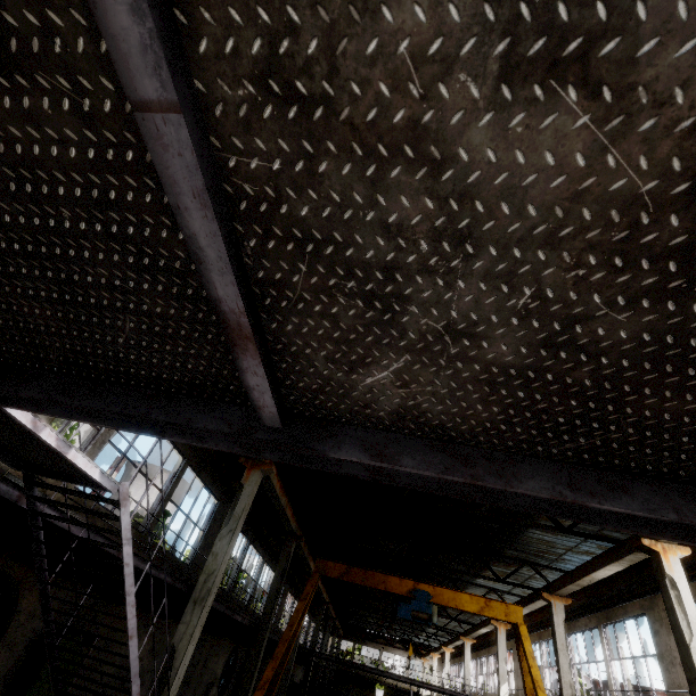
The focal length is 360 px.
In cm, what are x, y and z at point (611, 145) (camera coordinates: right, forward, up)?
(58, 80, 45)

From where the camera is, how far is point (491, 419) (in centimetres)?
160

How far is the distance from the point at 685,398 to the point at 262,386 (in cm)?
163

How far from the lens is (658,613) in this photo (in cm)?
1369

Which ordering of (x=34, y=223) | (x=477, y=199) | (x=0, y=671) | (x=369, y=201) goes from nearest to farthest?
1. (x=477, y=199)
2. (x=369, y=201)
3. (x=34, y=223)
4. (x=0, y=671)

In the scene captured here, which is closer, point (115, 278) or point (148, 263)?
point (148, 263)

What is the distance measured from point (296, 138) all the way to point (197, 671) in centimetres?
2246

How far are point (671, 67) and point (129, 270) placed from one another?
1661 mm

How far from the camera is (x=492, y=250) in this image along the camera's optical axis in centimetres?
104

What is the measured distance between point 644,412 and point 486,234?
0.99 meters

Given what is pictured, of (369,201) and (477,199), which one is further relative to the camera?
(369,201)

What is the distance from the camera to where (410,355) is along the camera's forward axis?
1426mm

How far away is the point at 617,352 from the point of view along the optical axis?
1.19m

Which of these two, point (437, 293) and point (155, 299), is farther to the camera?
point (155, 299)

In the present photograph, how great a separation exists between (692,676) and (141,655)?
51.4ft

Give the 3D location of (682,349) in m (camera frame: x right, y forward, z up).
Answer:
(1.05, 1.13, 0.00)

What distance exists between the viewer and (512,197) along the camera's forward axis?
3.03 feet

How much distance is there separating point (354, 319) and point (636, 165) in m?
0.88

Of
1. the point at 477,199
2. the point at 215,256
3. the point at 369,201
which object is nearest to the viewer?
the point at 477,199

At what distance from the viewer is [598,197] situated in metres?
0.88

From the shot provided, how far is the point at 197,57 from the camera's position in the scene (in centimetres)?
86

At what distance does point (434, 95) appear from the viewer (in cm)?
81

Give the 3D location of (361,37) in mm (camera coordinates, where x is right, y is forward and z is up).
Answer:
(30, 766, 648)
